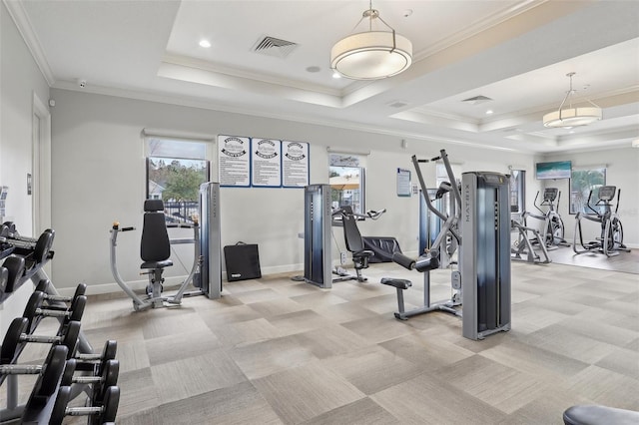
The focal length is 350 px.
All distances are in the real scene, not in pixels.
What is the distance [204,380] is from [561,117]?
6.04 meters

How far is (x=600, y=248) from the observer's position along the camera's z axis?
880 cm

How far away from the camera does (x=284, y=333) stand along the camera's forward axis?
342 cm

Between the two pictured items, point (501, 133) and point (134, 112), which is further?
point (501, 133)

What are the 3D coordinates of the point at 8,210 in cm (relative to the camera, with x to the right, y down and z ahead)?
(-258, -2, 292)

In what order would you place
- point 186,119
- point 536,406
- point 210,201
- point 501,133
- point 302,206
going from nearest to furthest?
point 536,406, point 210,201, point 186,119, point 302,206, point 501,133

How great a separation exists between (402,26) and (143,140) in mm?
3885

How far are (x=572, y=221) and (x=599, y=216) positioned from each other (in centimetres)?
250

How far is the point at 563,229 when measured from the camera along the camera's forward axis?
10.8 meters

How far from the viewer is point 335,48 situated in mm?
3234

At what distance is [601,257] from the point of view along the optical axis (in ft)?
26.0

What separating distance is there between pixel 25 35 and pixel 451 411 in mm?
4649

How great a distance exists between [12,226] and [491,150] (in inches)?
405

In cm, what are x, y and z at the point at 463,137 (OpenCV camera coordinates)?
(349, -183, 852)

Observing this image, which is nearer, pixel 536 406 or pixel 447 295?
pixel 536 406

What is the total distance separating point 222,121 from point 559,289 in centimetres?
577

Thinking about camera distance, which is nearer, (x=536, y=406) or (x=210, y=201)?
(x=536, y=406)

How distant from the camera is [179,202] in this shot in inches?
219

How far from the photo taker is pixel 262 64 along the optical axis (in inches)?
188

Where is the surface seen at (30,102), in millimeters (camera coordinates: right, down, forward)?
(-2931, -1119, 3566)

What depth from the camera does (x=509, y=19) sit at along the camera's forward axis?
3.49 metres

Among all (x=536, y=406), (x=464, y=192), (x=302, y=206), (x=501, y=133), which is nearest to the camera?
(x=536, y=406)

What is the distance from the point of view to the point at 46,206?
449 centimetres
